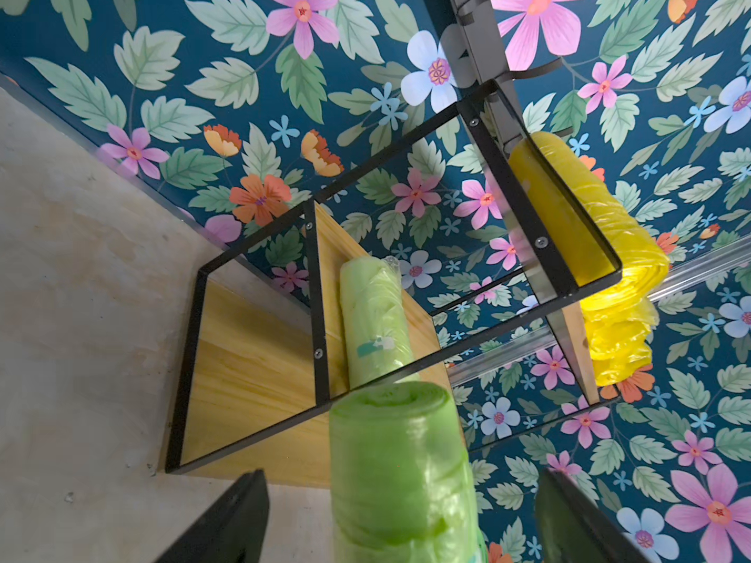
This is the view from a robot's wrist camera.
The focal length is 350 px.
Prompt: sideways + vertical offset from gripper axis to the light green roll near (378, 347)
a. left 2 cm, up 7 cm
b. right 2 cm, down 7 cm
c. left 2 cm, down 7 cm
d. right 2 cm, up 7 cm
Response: c. left 2 cm, down 7 cm

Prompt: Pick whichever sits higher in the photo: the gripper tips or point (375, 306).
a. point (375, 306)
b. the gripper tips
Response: a. point (375, 306)

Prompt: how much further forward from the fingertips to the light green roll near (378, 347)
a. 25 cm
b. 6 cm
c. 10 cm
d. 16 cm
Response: d. 16 cm

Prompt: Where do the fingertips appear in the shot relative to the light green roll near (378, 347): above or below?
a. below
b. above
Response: a. below

